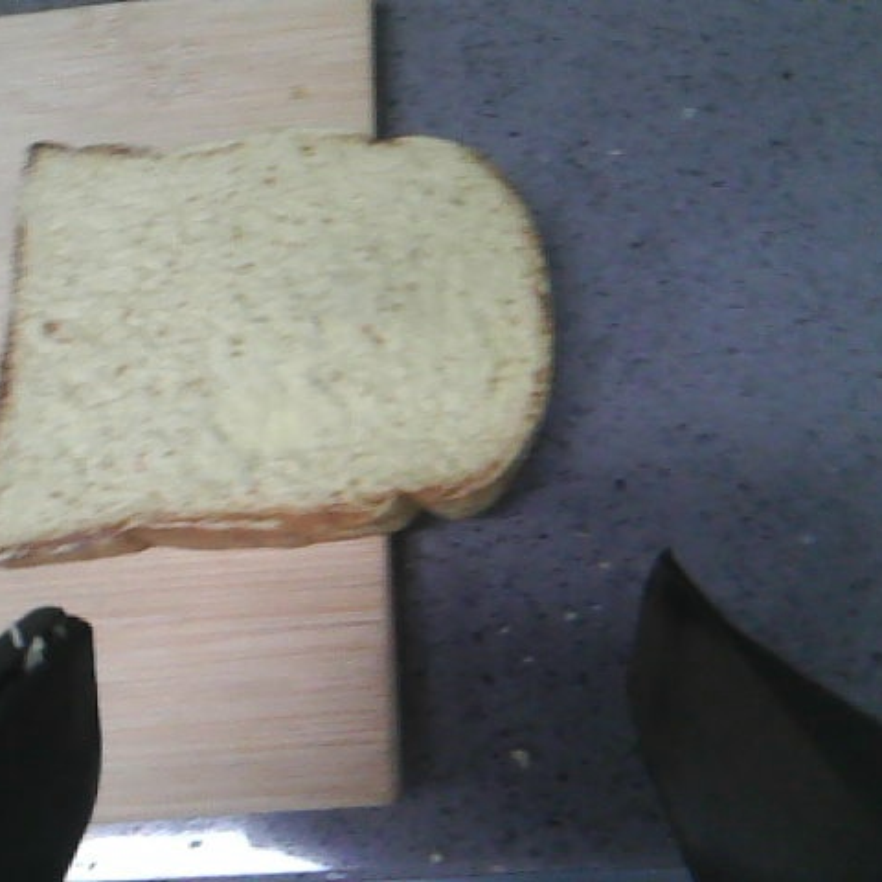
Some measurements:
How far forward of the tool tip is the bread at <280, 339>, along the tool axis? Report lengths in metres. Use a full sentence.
The gripper's remaining advance to be level with the bread at <280, 339> is 0.127 metres.
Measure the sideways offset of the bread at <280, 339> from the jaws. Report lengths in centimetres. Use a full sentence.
Centering the tool tip on the bread at <280, 339> calls for a sideways translation of 2.0 centimetres to the left.
